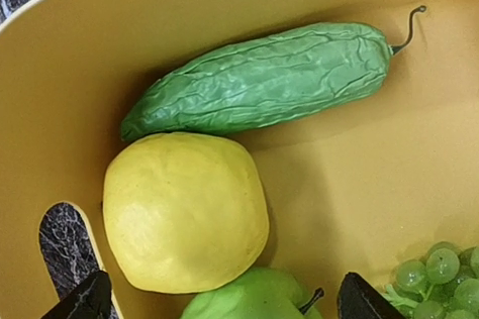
Determine whether the lemon located at (183, 209) is wider than 10 cm. Write 1 for yes and 0 for no.
0
Need depth of the grapes located at (476, 278) from the camera. (in centimetres)
13.9
I'm trying to figure out if the lemon located at (183, 209) or the wrinkled green gourd located at (264, 77) is closer to the camera. Which?
lemon
How far does the green apple located at (250, 315) lie from the point of view of this shot (centimetres)?
12.9
